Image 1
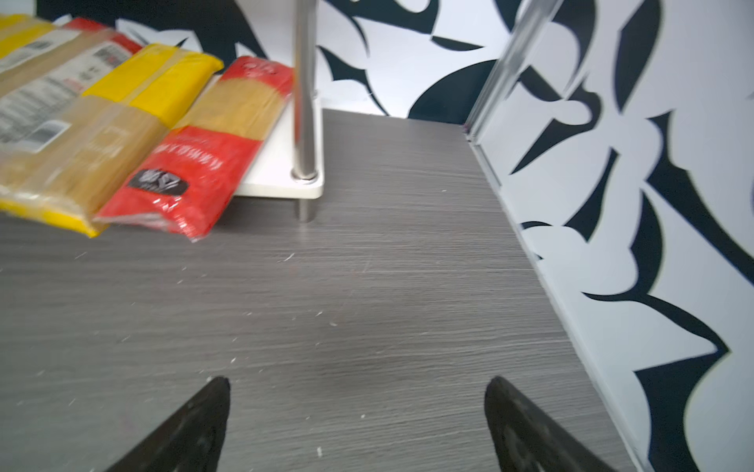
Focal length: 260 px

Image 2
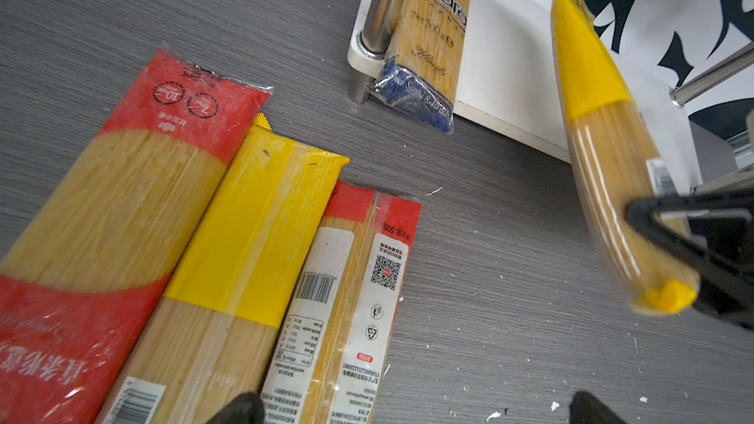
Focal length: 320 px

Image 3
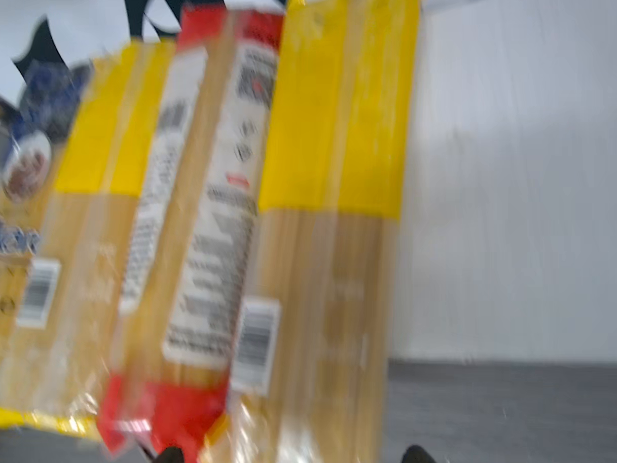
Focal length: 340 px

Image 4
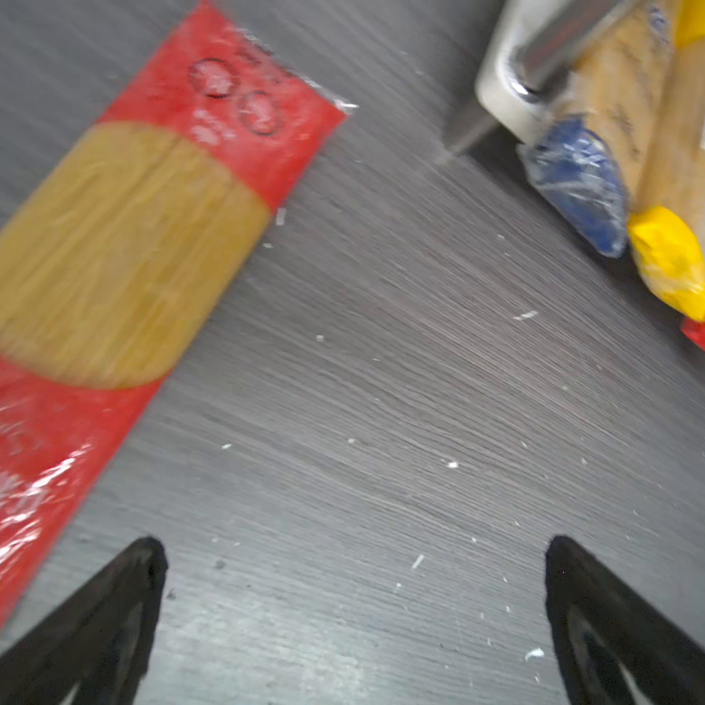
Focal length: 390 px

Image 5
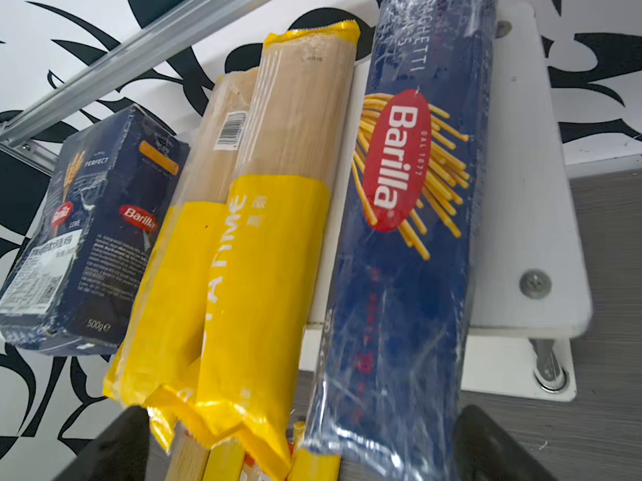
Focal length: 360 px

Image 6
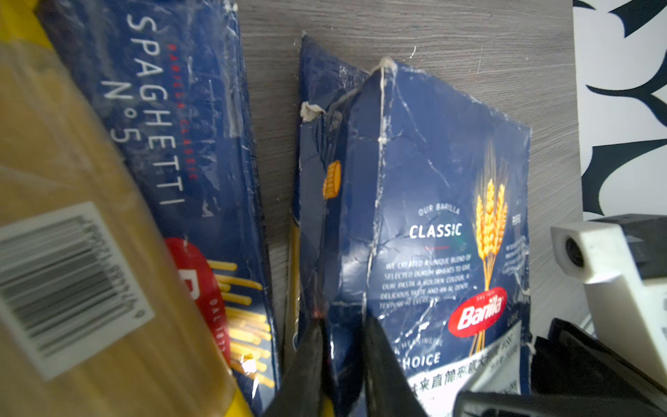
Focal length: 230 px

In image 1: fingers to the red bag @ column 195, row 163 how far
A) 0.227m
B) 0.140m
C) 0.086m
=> A)
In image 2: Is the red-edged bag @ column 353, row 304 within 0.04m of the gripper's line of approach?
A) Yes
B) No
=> B)
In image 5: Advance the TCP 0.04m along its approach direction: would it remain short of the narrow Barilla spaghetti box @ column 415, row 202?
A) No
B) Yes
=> B)
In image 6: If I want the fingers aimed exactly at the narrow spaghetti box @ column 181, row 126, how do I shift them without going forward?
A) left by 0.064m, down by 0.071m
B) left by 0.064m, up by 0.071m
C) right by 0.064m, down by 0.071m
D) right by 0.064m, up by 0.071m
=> B)
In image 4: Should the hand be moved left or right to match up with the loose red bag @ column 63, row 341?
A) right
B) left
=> B)
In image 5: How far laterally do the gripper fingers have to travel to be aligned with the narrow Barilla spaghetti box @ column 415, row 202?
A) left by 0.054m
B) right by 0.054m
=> B)
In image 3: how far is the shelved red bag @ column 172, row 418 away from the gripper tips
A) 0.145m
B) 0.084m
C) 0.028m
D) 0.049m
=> B)
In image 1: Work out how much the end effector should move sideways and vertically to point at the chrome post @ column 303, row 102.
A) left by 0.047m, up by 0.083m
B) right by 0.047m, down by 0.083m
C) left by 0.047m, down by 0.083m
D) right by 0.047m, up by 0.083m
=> A)
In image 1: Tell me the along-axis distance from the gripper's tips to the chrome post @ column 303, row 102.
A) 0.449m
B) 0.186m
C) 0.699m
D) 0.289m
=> B)
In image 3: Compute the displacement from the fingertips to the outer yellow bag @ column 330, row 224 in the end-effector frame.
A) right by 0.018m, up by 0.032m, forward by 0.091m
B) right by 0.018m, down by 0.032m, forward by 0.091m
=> A)
